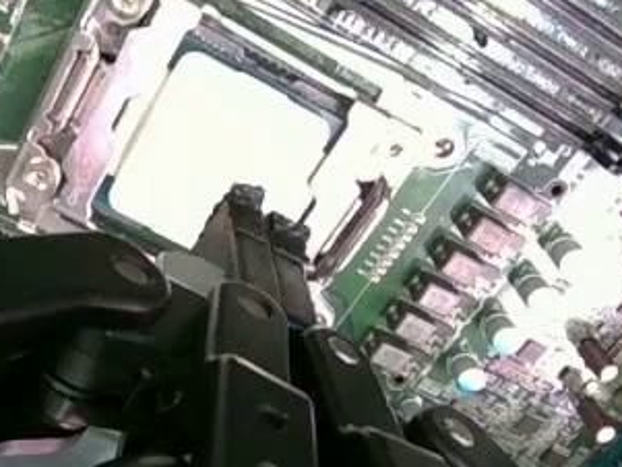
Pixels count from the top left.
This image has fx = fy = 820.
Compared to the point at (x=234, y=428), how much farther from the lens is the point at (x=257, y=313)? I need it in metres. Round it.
With the point at (x=234, y=428) set to zero depth, the point at (x=257, y=313) sits at 0.04 m.

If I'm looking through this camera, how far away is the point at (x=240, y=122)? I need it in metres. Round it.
The point at (x=240, y=122) sits 0.19 m from the camera.

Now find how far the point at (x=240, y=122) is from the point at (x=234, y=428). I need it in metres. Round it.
Between the point at (x=234, y=428) and the point at (x=240, y=122), the distance is 0.11 m.

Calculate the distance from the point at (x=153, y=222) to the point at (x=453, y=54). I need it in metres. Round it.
A straight line from the point at (x=153, y=222) to the point at (x=453, y=54) would be 0.08 m long.

